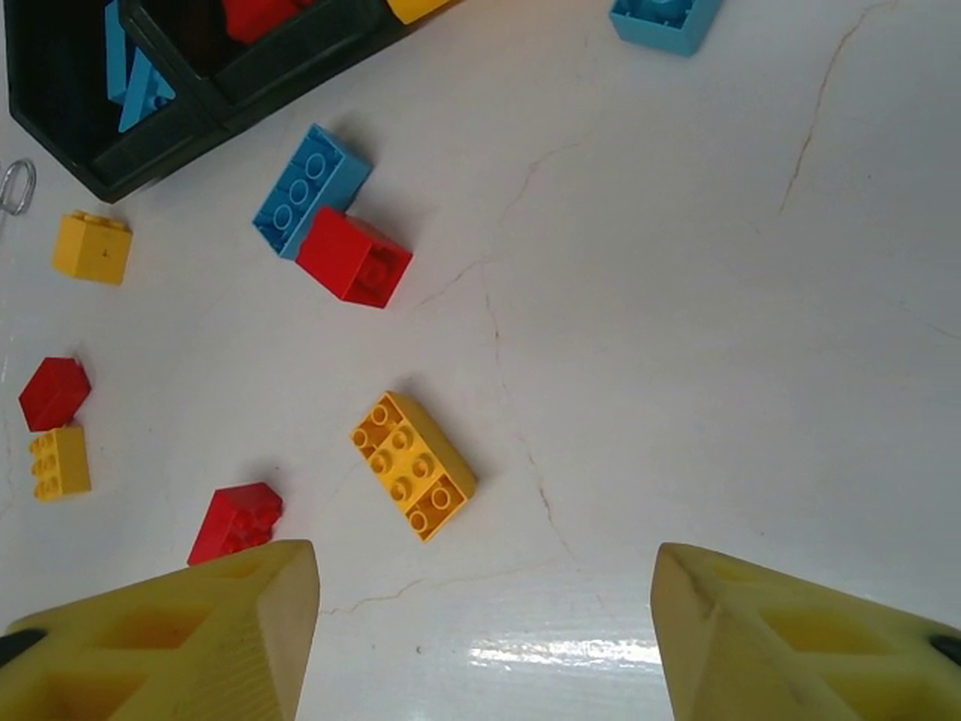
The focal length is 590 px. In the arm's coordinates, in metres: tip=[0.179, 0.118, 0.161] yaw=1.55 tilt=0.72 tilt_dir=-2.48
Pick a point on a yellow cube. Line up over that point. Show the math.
Yellow cube: pixel (90, 245)
Spot straight below the gripper: (674, 475)
Offset right in the picture ≈ -0.368 m
Offset up in the picture ≈ 0.130 m
Picture right, in the arm's axes = (cos(yaw), sin(yaw)) = (cos(1.55), sin(1.55)) = (0.021, 1.000)
Picture up, in the arm's axes = (-sin(yaw), cos(yaw)) = (-1.000, 0.021)
Move = offset right × picture right + offset up × picture up = -0.368 × (0.021, 1.000) + 0.130 × (-1.000, 0.021) = (-0.138, -0.365) m
New position = tip + move = (0.179, 0.118) + (-0.138, -0.365) = (0.041, -0.247) m
Length of the move = √((-0.138)² + (-0.365)²) = 0.390 m
Lined up before moving (within 0.02 m)? 0.390 ≥ 0.02, so no
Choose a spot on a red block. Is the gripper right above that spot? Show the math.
Red block: pixel (54, 392)
Spot straight below the gripper: (674, 475)
Offset right in the picture ≈ -0.414 m
Offset up in the picture ≈ 0.032 m
Picture right, in the arm's axes = (cos(yaw), sin(yaw)) = (cos(1.55), sin(1.55)) = (0.021, 1.000)
Picture up, in the arm's axes = (-sin(yaw), cos(yaw)) = (-1.000, 0.021)
Move = offset right × picture right + offset up × picture up = -0.414 × (0.021, 1.000) + 0.032 × (-1.000, 0.021) = (-0.041, -0.413) m
New position = tip + move = (0.179, 0.118) + (-0.041, -0.413) = (0.138, -0.295) m
Length of the move = √((-0.041)² + (-0.413)²) = 0.415 m
Lined up (within 0.02 m)? 0.415 ≥ 0.02, so no
